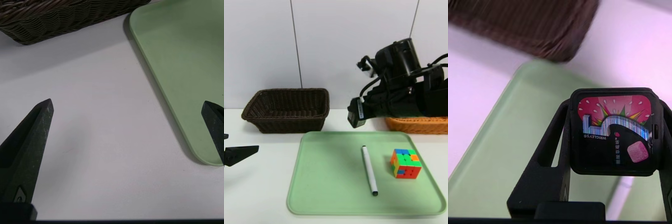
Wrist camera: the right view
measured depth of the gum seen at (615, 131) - 95 millimeters
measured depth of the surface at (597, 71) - 303 millimeters
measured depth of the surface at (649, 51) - 293 millimeters
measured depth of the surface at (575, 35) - 218 millimeters
